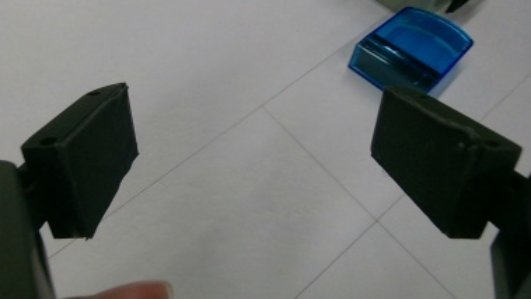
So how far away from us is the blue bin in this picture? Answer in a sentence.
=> The blue bin lies at roughly 19.3 cm from the camera.
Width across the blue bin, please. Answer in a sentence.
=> The estimated width of the blue bin is 6.2 cm.
